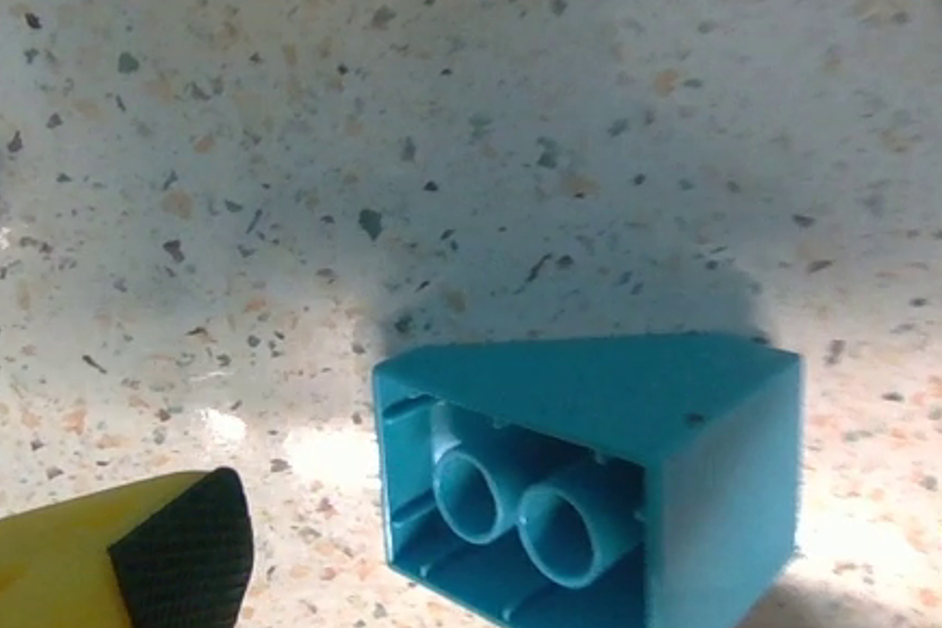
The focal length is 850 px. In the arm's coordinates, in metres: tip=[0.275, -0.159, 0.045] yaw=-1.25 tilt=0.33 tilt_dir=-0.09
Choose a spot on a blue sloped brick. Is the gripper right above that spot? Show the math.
Blue sloped brick: at (592, 503)
Spot straight below the gripper: (590, 471)
Gap right in the picture: about 0.000 m
Gap up in the picture: about -0.004 m
Picture right, in the arm's axes = (cos(yaw), sin(yaw)) = (cos(-1.25), sin(-1.25)) = (0.315, -0.949)
Picture up, in the arm's axes = (-sin(yaw), cos(yaw)) = (0.949, 0.315)
Move = gap right * picture right + gap up * picture up = 0.000 * (0.315, -0.949) + (-0.004) * (0.949, 0.315) = (-0.004, -0.001) m
New position = tip + move = (0.275, -0.159) + (-0.004, -0.001) = (0.271, -0.160) m
Length of the move = sqrt((-0.004)^2 + (-0.001)^2) = 0.004 m
Lined up (within 0.02 m)? 0.004 < 0.02, so yes
